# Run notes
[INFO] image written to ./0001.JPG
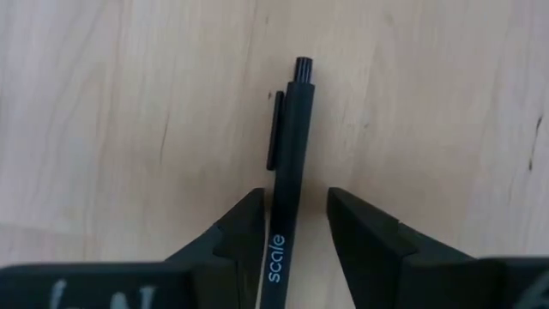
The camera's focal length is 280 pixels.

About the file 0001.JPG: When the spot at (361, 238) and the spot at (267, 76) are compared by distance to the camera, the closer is the spot at (361, 238).
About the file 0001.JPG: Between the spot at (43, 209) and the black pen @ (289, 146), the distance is 103 mm.
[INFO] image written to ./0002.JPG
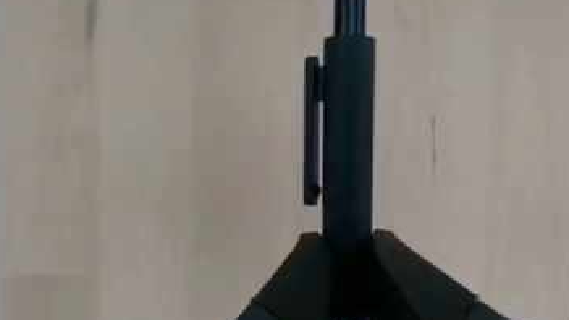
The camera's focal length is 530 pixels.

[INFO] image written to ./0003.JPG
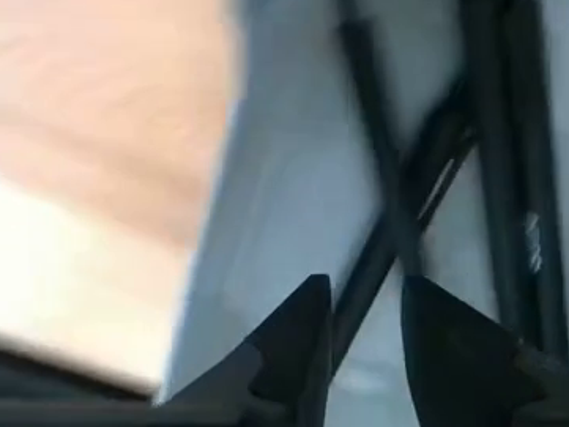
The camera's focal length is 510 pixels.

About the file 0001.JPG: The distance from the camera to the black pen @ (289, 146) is 99 mm.
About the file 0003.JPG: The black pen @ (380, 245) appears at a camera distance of 151 mm.
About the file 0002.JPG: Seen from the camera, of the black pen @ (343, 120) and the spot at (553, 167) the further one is the spot at (553, 167).
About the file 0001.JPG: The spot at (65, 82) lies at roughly 107 mm from the camera.
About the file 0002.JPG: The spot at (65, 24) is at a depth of 243 mm.
